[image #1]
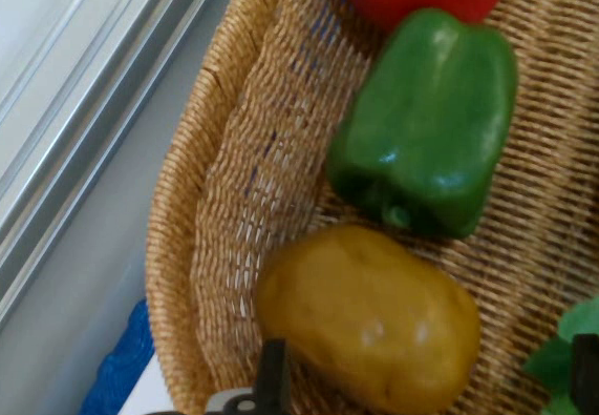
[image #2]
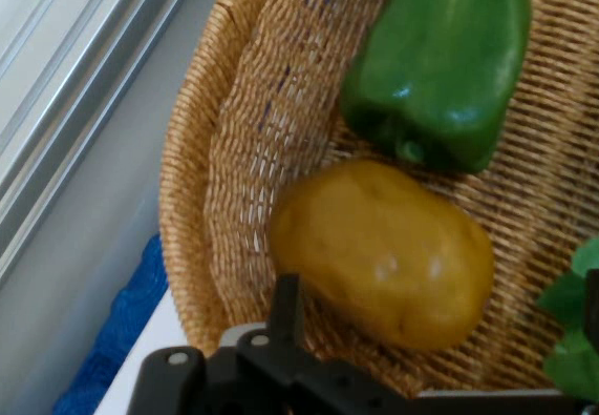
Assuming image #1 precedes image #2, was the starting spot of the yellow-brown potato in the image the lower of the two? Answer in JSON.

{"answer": "yes"}

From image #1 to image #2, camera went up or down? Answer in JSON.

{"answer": "down"}

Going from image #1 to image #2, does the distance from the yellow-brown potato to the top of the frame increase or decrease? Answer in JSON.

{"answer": "decrease"}

